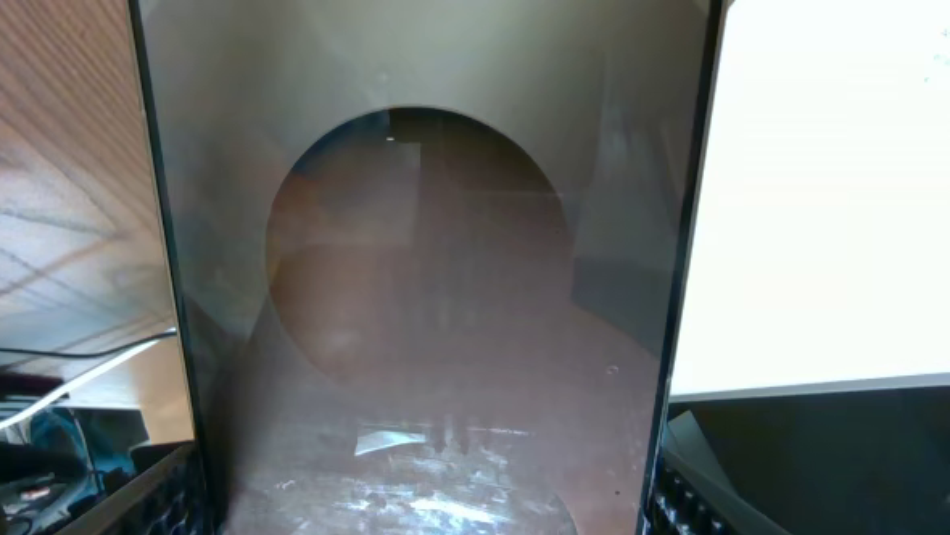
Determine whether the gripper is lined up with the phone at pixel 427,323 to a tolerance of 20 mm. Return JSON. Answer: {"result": false}
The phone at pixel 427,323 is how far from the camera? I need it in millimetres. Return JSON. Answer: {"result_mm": 81}
